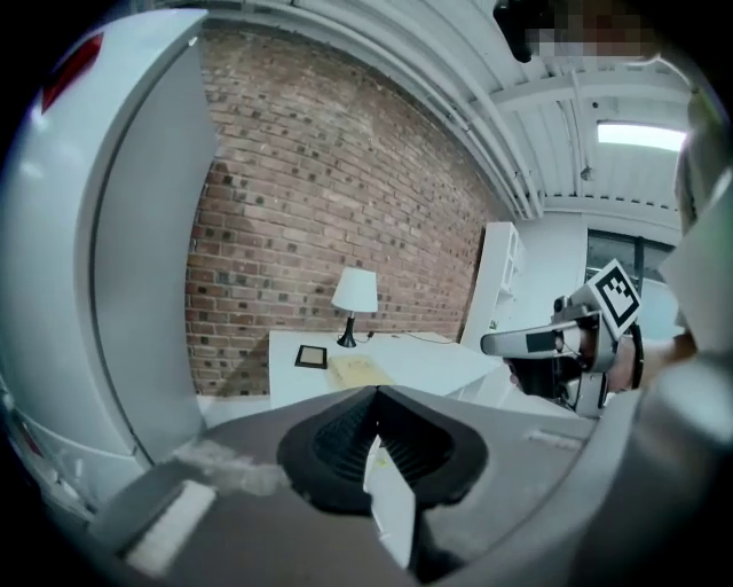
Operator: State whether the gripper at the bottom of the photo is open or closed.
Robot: Closed, or nearly so.
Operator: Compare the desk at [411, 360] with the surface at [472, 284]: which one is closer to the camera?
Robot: the desk at [411, 360]
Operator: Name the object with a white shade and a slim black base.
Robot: It is a table lamp.
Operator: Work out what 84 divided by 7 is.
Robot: 84 divided by 7 is 12.
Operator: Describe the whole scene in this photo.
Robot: A wide fisheye view shows a room with a brick wall and a white ceiling with exposed beams and pipes. A white table holds a lamp, a small dark-framed item and a flat yellowish item, with white shelving beyond it. Gripper jaws fill the bottom of the view, and another gripper device with a black-and-white square marker is on the right.
